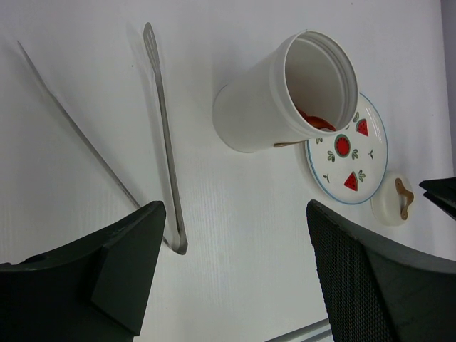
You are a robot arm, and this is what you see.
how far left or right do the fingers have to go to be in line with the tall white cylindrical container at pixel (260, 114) Close to 2.8cm to the right.
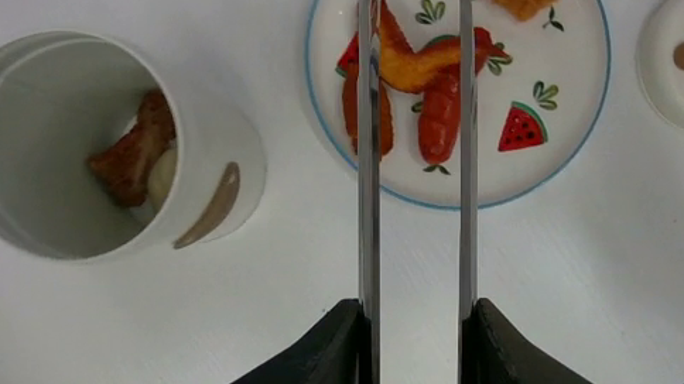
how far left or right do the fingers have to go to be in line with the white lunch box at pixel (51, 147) Close to 20.0cm to the left.
